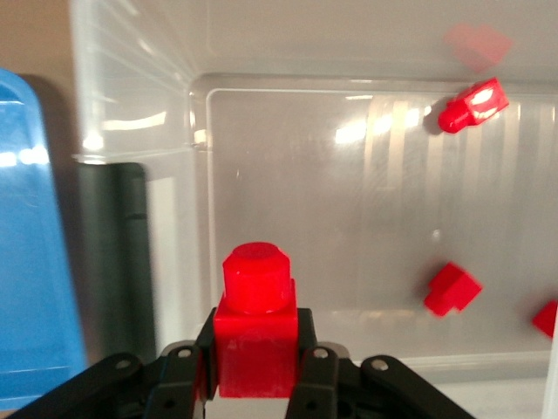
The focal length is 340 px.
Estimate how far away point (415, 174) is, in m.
0.359
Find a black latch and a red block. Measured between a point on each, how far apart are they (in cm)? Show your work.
Black latch: pixel (110, 252), depth ≈ 17.8 cm
Red block: pixel (256, 326), depth ≈ 12.4 cm
Gap across the image ≈ 8.4 cm
Depth gap = 17.8 − 12.4 = 5.4 cm
Distance = √(gap across the image² + depth gap²) = √(8.4² + 5.4²) = 10.0 cm
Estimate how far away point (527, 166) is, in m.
0.368
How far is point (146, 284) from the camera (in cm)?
18.8
